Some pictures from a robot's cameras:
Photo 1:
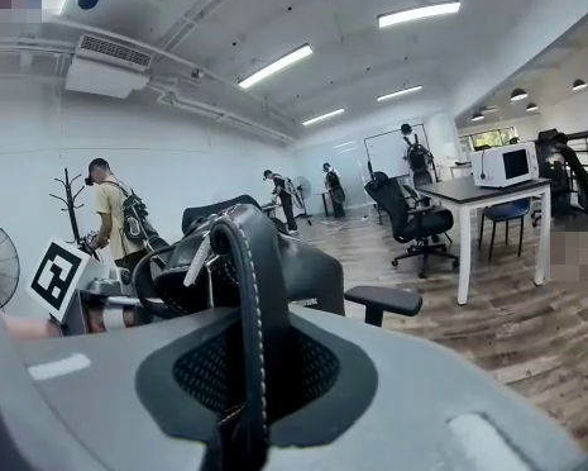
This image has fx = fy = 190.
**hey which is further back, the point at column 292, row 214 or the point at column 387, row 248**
The point at column 292, row 214.

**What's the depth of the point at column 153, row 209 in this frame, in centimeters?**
~224cm.

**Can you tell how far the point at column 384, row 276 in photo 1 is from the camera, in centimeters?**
~194cm.

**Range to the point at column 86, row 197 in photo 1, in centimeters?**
~131cm.

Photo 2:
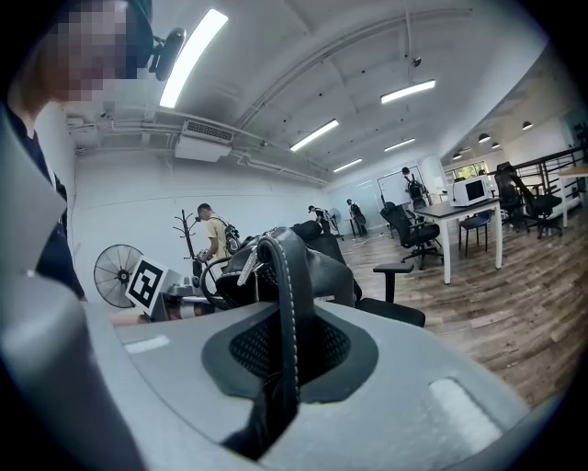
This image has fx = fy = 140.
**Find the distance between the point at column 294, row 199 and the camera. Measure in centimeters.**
~474cm.

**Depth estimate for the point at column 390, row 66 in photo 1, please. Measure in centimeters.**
~367cm.

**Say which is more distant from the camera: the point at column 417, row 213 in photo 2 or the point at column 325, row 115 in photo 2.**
The point at column 325, row 115 in photo 2.

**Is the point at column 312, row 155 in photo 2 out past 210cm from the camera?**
Yes.

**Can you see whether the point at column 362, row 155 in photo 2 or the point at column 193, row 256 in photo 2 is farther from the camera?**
The point at column 362, row 155 in photo 2.

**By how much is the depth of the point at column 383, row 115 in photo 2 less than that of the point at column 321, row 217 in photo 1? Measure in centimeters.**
265cm.

